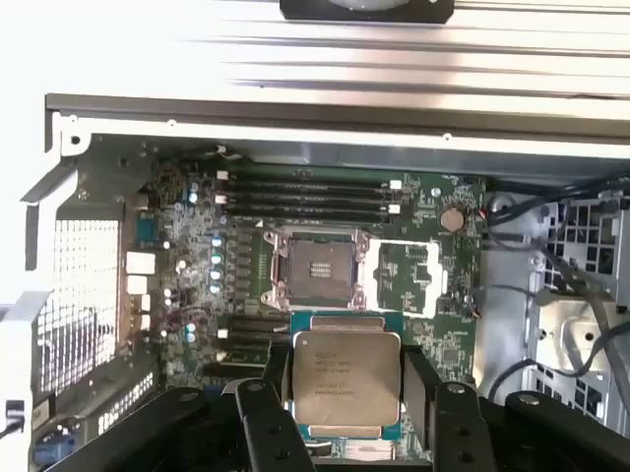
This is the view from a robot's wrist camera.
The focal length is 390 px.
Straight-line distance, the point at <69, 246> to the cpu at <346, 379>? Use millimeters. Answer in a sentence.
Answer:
The cpu at <346, 379> lies at a distance from the point at <69, 246> of about 203 mm.
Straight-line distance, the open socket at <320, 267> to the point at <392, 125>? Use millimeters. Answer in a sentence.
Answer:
The point at <392, 125> lies at a distance from the open socket at <320, 267> of about 175 mm.
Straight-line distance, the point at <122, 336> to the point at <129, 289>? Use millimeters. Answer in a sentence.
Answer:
The point at <129, 289> lies at a distance from the point at <122, 336> of about 39 mm.
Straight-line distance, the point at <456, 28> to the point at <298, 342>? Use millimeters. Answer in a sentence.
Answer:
The point at <298, 342> lies at a distance from the point at <456, 28> of about 345 mm.
